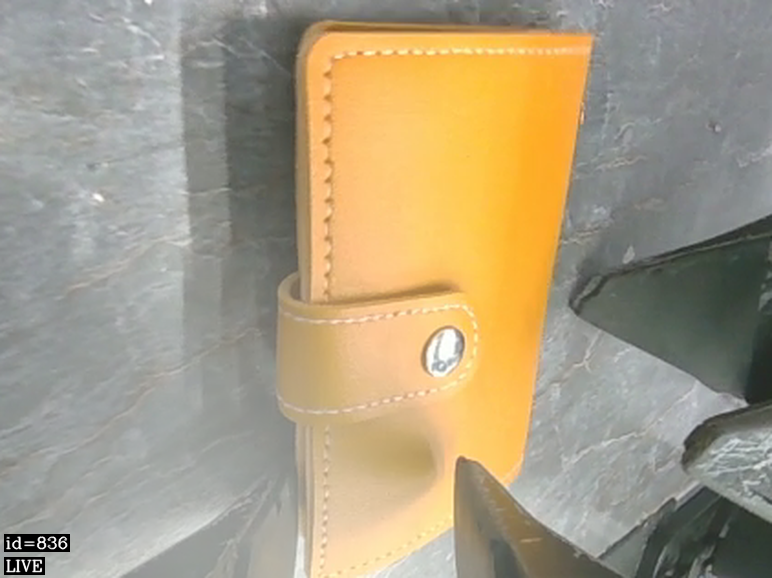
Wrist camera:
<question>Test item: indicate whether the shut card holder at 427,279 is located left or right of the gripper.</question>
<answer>Aligning the TCP with the shut card holder at 427,279 requires a shift to the right.</answer>
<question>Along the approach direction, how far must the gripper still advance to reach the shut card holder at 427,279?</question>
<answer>The approach-axis offset between the TCP and the shut card holder at 427,279 is 1.7 cm.</answer>
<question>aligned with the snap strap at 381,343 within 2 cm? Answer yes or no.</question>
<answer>No</answer>
